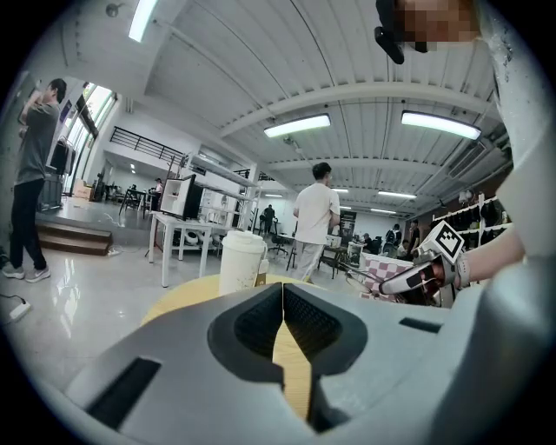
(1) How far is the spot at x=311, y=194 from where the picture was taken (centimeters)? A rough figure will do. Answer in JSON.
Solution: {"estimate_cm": 138}
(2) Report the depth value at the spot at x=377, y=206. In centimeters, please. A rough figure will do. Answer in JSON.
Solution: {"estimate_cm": 427}
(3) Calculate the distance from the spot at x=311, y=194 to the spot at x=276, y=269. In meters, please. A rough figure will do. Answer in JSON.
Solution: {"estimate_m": 1.84}
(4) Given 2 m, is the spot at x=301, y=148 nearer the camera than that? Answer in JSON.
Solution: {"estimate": false}
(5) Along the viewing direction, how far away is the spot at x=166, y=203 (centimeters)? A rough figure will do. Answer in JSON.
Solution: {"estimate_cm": 141}
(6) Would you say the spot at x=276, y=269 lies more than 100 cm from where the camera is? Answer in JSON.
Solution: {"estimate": true}
